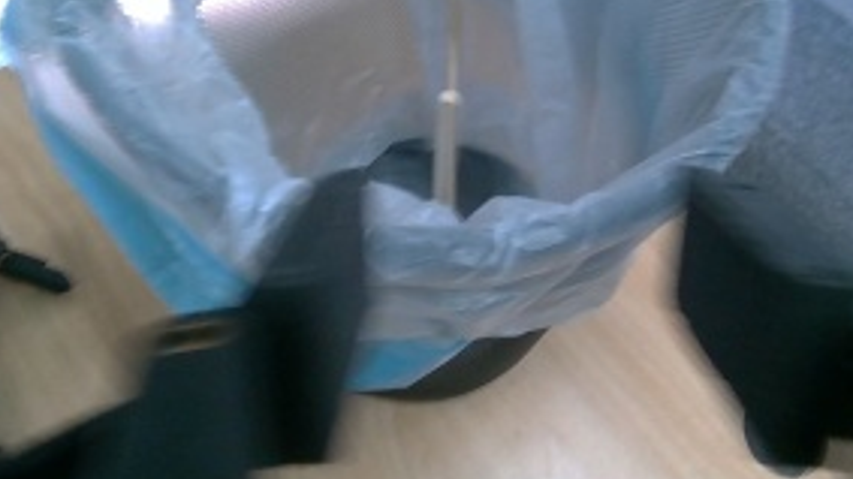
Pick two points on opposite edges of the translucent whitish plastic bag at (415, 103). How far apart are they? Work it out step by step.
Actual size ≈ 21.8 cm
Endpoints: (31, 103), (767, 103)
Size in pixels = 767 - 31 = 736 px
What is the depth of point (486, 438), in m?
0.390
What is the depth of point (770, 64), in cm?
19.4
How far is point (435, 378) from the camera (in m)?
0.380
